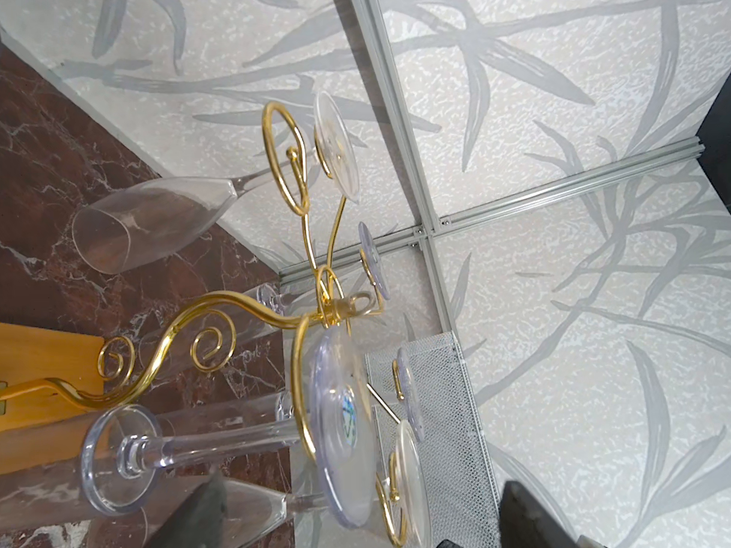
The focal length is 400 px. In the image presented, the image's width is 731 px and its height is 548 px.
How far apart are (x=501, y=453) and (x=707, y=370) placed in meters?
0.38

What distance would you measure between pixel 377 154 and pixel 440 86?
0.521 feet

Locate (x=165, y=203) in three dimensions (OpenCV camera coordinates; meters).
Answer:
(-0.148, -0.049, 0.297)

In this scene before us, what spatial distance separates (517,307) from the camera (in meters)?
0.86

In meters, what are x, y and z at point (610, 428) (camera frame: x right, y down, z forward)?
(0.439, 0.260, 0.733)

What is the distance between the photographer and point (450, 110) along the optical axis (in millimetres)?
684

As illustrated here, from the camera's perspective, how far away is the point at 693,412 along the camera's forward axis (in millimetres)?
705

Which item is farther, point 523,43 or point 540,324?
point 540,324

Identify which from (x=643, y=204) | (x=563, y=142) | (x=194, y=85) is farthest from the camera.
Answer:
(x=643, y=204)

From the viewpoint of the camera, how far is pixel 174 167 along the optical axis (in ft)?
2.23

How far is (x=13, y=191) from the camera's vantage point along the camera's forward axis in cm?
40.4

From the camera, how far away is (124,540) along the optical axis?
425 millimetres

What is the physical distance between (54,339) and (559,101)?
2.582 ft

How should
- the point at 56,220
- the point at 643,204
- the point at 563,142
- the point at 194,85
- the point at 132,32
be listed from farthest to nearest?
the point at 643,204, the point at 563,142, the point at 194,85, the point at 132,32, the point at 56,220

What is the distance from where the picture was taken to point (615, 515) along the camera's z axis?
2.255ft

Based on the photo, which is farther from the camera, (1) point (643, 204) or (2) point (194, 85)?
(1) point (643, 204)

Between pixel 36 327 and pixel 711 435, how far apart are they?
972 mm

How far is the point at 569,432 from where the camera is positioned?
750 mm

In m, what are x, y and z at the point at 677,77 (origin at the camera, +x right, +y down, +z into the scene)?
(0.531, -0.314, 0.695)

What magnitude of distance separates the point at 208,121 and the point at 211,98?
0.04m

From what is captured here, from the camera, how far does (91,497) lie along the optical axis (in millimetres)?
168

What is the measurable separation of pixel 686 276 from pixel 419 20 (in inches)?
26.57

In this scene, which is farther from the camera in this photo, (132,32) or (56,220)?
(132,32)
